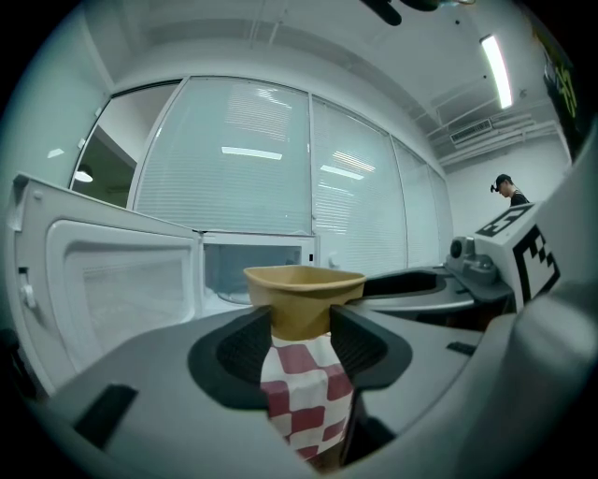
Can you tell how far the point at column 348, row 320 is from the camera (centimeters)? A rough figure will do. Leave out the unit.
7
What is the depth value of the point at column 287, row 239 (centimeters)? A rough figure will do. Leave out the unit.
41
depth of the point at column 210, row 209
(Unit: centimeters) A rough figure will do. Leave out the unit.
67
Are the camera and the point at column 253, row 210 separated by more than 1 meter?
No.
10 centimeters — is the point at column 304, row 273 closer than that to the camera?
No.
